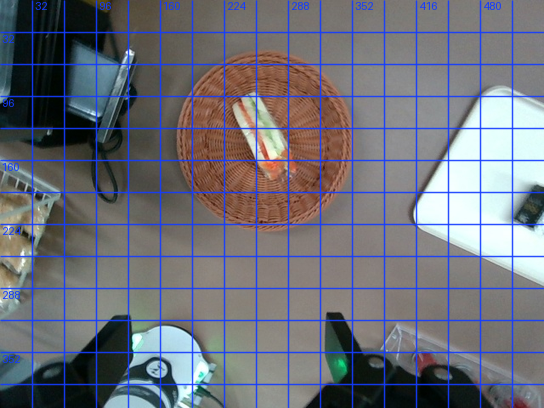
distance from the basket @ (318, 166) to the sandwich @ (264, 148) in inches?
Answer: Just about 5.4 inches.
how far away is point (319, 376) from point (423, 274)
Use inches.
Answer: Roughly 12.7 inches in a straight line.
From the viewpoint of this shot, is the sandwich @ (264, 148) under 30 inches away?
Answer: Yes.
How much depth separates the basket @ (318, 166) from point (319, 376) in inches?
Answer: by 5.4 inches
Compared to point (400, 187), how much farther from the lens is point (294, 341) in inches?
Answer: Depth difference is 4.3 inches.
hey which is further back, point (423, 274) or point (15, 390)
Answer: It would be point (423, 274).
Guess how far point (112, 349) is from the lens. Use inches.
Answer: Roughly 4.9 inches.
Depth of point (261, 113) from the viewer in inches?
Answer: 20.6 inches.
